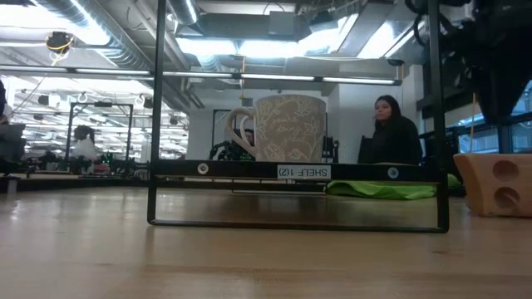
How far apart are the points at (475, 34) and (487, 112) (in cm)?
10.6
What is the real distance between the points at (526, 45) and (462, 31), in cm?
6.6
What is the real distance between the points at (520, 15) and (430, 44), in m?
0.10
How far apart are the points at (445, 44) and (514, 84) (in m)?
0.09
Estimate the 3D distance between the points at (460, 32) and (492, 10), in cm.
5.5
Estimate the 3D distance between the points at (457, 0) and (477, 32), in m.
0.05
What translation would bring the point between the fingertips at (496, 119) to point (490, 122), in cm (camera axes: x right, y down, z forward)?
0.6, 0.3, 1.7
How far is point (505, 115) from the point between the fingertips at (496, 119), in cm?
2.2
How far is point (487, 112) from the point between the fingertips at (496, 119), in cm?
2.3
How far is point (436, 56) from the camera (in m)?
0.37
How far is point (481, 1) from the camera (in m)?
0.36
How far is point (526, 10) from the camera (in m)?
0.28
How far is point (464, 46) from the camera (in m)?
0.37
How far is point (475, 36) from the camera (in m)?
0.35
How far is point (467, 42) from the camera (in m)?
0.36
